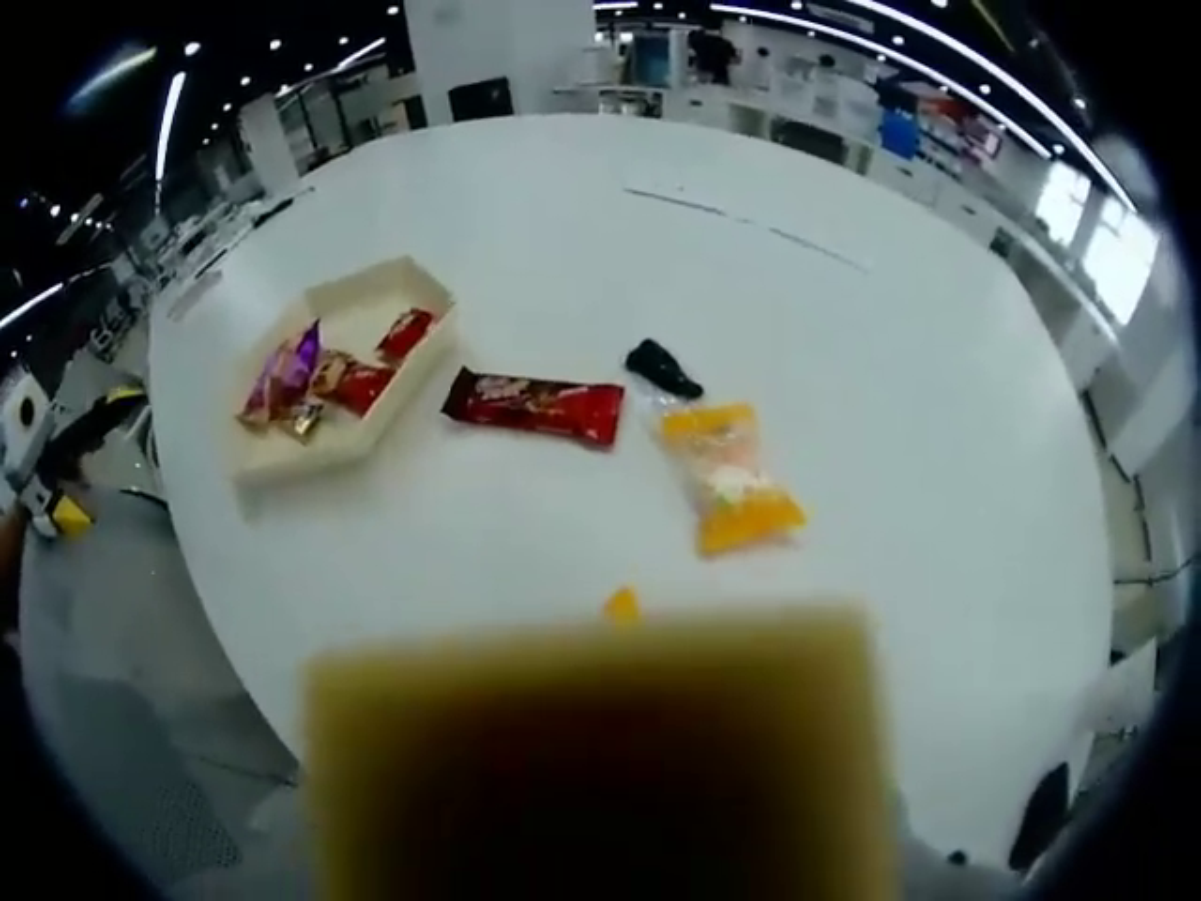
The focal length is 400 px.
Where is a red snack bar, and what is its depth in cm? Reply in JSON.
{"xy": [577, 412], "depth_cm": 20.4}
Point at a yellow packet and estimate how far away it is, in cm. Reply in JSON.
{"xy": [744, 505], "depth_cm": 16.7}
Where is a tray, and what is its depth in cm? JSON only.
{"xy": [357, 308], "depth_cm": 28.2}
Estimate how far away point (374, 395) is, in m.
0.22
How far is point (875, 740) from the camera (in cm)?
11.3
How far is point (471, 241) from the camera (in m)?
0.34
